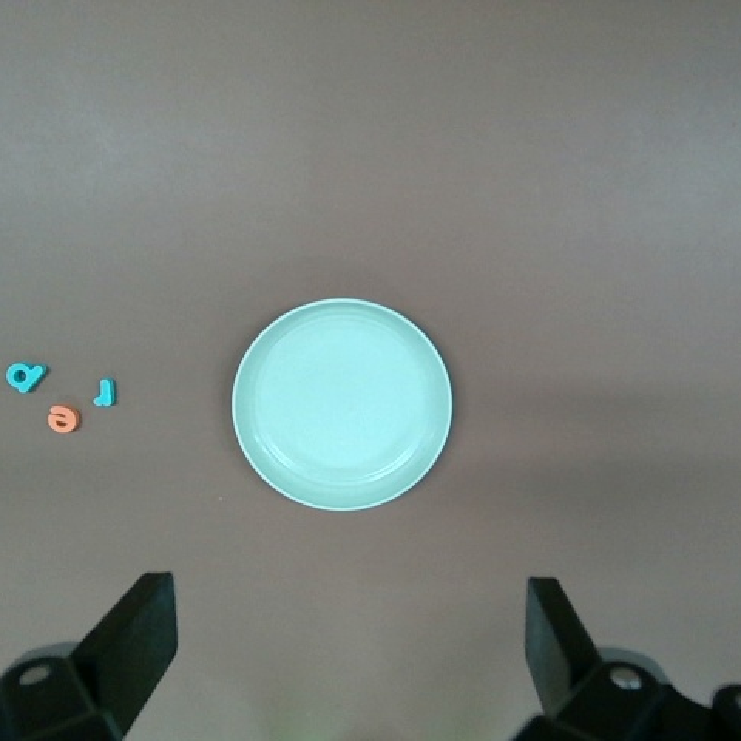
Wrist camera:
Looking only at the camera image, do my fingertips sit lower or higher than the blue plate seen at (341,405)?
lower

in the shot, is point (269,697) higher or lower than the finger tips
lower

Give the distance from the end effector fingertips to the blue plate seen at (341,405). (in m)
0.402 meters

